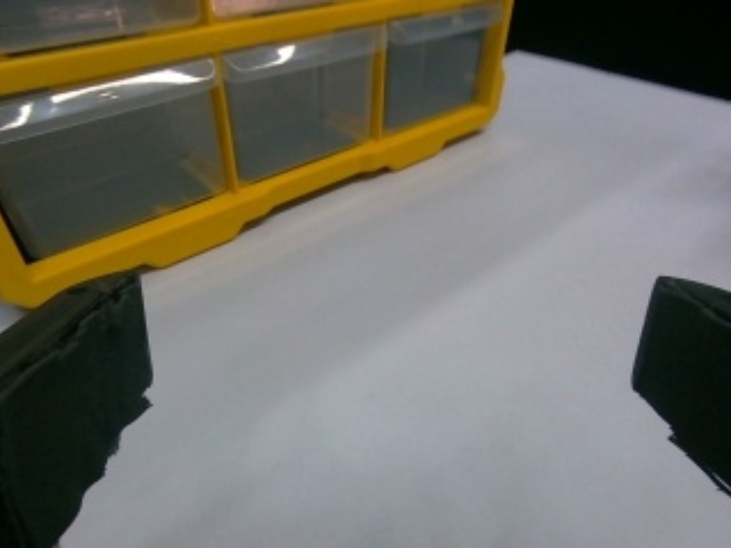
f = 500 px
Input: how much deeper in the frame is point 179,281 than point 382,357
Output: 1.4 in more distance.
Input: Checking: how far is point 355,115 from point 282,106?
Output: Somewhere around 2.5 in.
Input: If I drew a straight line from point 46,163 to point 382,357, how long would it be?
Output: About 7.2 in apart.
Input: Depth estimate for point 282,106, please.
Output: Approximately 11.6 in.
Input: What's the distance between point 179,281 and point 314,108?
Output: I get 5.4 in.
